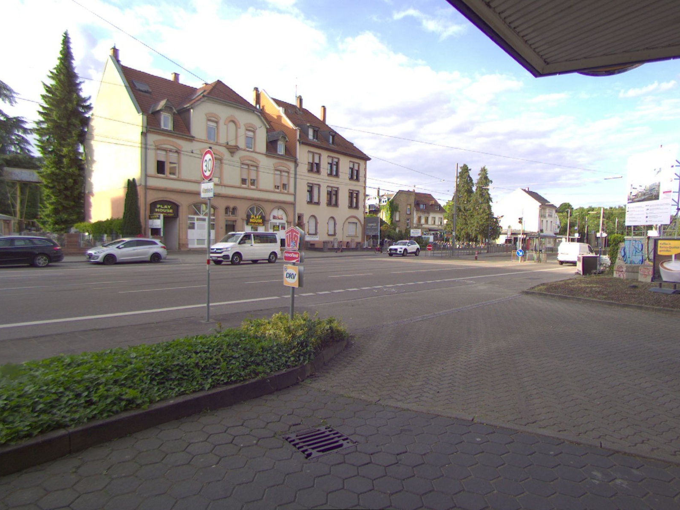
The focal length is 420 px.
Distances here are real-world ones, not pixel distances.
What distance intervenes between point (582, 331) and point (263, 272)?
13.4 meters

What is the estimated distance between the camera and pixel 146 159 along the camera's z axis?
33139 mm

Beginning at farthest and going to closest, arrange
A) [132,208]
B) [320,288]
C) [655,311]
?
[132,208] → [320,288] → [655,311]

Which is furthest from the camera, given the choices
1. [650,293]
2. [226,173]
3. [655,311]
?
[226,173]

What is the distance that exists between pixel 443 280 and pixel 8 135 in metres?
82.6

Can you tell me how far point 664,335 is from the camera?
6942 mm

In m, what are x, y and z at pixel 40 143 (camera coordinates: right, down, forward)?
(-27.28, -9.72, 38.63)

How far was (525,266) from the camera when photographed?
27.3m

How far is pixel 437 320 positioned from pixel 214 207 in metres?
32.4

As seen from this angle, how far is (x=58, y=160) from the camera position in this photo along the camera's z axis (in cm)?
3951

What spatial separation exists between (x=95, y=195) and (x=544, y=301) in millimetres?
39562

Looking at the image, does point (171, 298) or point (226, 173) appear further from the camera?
point (226, 173)

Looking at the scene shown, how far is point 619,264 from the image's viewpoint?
727 inches

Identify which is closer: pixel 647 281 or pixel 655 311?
pixel 655 311

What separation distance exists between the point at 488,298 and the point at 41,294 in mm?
12167

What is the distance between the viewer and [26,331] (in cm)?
753

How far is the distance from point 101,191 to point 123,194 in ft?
24.3

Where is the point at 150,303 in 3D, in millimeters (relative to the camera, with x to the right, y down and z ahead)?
(-4719, 1153, 10482)

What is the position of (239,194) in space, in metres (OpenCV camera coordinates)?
(-9.38, -5.49, 39.50)

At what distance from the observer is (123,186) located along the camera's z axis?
3449 cm

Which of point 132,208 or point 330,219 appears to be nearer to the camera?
point 132,208

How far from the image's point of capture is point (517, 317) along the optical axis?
8949 mm

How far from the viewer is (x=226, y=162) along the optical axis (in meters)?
38.6
